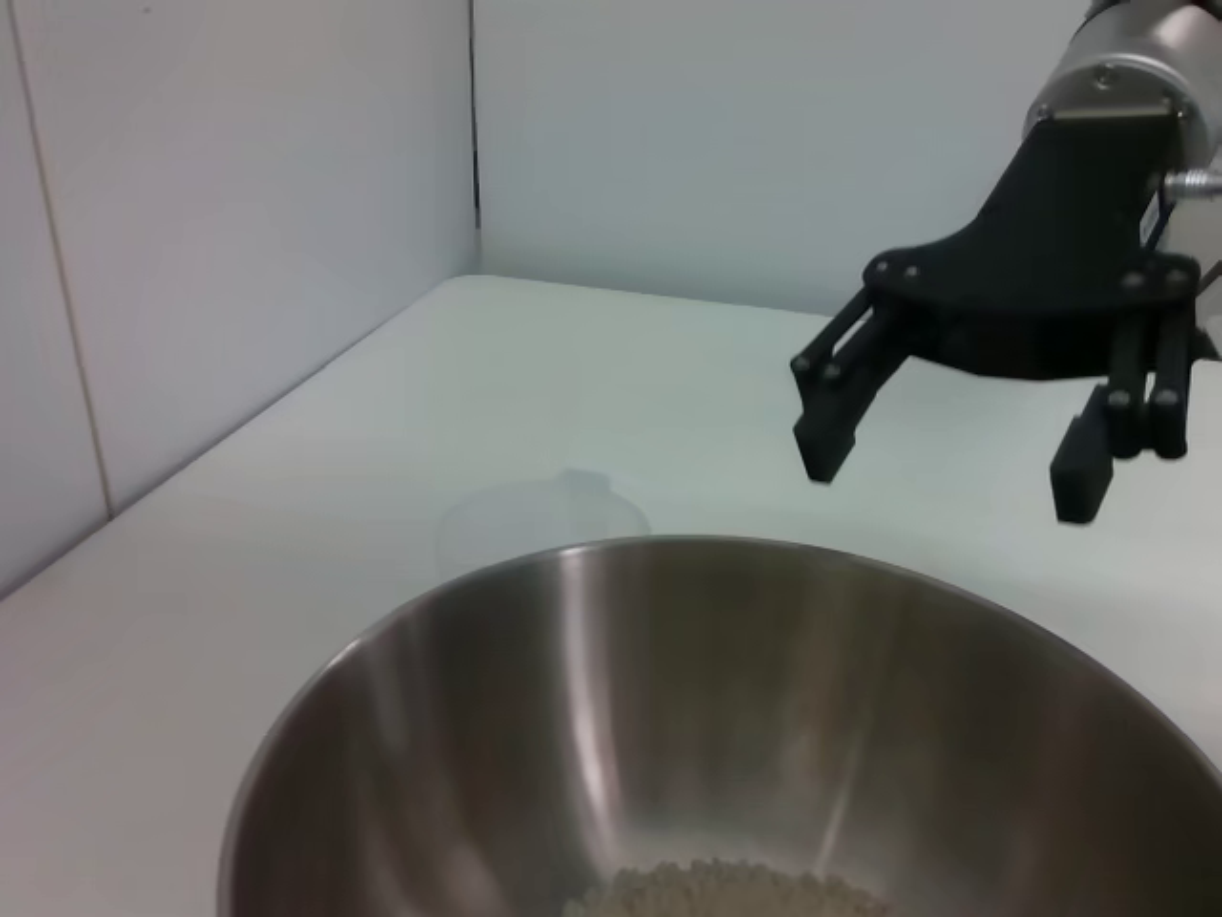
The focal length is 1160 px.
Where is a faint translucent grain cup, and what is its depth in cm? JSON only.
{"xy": [545, 526], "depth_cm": 53.1}
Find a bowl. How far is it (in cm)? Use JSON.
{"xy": [669, 726], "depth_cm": 35.4}
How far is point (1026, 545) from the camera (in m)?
0.52
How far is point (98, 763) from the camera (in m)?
0.39
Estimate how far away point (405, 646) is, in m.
0.31
